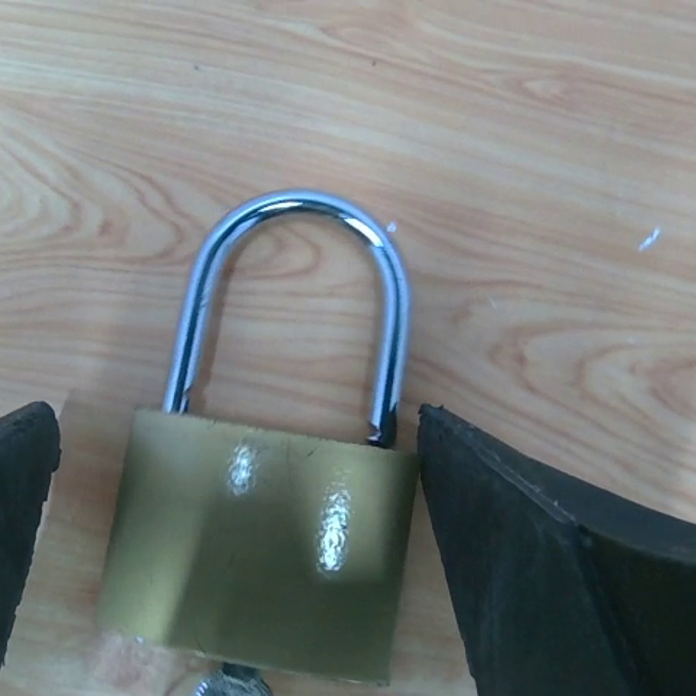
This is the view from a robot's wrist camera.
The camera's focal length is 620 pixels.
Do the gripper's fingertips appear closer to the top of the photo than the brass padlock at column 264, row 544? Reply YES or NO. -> YES
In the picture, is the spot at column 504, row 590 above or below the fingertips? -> below
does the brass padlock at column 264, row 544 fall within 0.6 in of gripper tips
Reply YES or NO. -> NO
